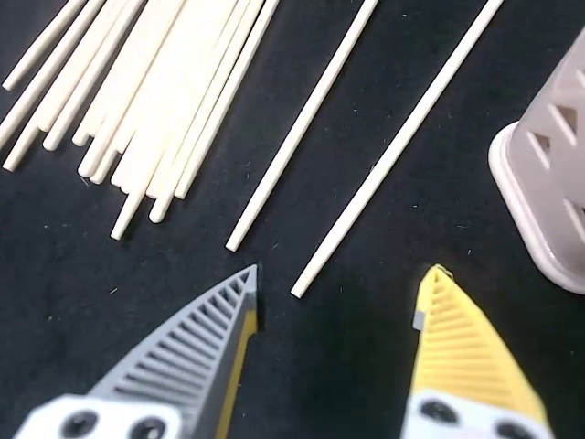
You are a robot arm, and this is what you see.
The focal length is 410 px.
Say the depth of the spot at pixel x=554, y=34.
About 18.6 centimetres.
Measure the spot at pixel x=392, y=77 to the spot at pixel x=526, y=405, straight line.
About 14.8 centimetres.
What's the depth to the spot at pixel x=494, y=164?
About 16.7 centimetres.
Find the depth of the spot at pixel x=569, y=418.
About 13.7 centimetres.
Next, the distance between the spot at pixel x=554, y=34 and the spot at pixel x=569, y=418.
About 15.9 centimetres.
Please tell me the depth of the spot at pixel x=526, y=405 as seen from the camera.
About 7.2 centimetres.
